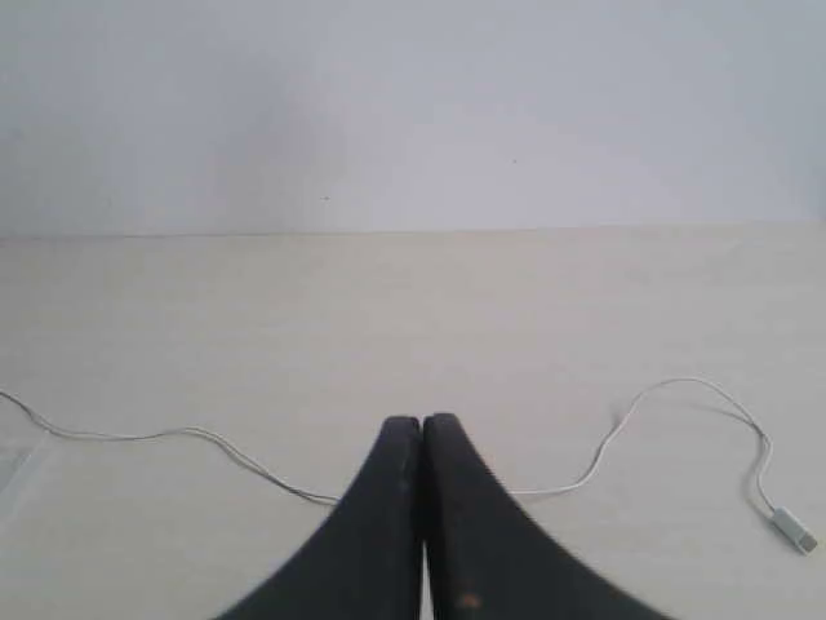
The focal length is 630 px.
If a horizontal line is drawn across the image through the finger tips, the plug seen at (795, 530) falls below it.
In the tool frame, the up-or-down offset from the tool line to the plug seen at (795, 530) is 17.1 cm down.
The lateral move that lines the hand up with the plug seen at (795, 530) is 20.8 cm to the right.
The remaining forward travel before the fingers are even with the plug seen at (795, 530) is 17.5 cm.
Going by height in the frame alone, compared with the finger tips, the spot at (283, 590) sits lower.
